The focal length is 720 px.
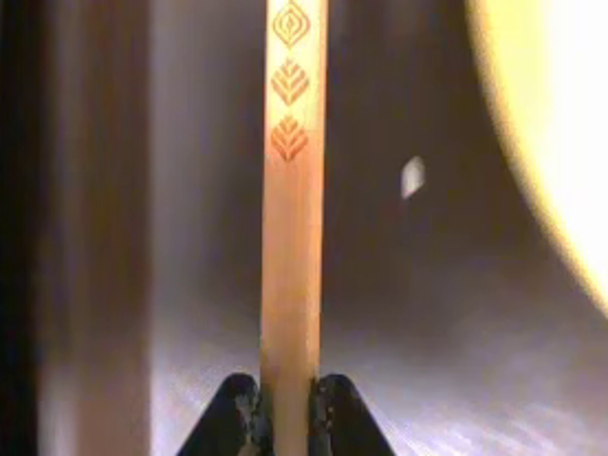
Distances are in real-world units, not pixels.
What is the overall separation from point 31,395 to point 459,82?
0.095m

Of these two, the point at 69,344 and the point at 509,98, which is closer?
the point at 509,98

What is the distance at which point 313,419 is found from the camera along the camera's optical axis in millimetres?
88

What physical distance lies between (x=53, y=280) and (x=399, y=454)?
0.069 m

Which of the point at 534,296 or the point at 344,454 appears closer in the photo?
the point at 344,454

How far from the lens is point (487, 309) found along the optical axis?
0.127 meters

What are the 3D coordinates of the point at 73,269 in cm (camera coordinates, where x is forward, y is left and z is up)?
(13.0, 4.2, -0.8)

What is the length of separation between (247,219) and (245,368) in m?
0.027

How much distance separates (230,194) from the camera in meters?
0.128

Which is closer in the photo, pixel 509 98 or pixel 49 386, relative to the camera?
pixel 509 98

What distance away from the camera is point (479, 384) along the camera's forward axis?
0.128 metres

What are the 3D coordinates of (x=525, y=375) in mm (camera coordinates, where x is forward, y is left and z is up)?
(128, -38, -25)

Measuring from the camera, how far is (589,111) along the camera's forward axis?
11.5cm

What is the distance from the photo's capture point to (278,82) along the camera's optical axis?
0.302 feet

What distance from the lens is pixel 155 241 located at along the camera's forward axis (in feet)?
0.430

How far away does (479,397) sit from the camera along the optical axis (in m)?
0.129

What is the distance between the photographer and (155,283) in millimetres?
132

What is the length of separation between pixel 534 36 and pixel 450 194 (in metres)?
0.030

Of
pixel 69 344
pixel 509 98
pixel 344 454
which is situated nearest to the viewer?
pixel 344 454

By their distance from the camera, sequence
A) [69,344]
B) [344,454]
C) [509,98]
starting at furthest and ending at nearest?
[69,344], [509,98], [344,454]

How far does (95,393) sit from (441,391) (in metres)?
0.063

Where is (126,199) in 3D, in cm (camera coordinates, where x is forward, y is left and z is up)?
(13.0, 3.3, 0.5)

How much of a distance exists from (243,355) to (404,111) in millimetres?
52
